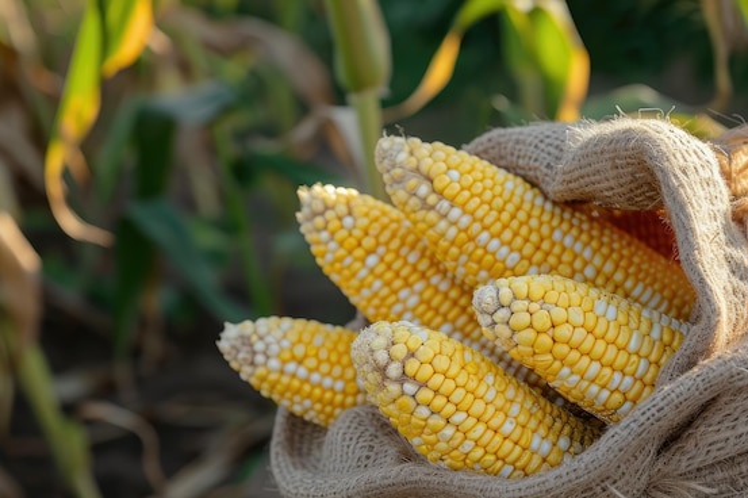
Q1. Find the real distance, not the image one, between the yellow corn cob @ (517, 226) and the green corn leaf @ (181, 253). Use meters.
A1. 0.438 m.

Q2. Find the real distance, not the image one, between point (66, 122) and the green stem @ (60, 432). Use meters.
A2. 0.236 m.

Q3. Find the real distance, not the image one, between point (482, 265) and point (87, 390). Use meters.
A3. 0.687 m.

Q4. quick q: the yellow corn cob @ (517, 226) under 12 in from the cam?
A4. No.

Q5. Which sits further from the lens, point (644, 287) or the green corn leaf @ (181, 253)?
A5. The green corn leaf @ (181, 253).

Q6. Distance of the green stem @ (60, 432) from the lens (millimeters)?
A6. 1064 mm.

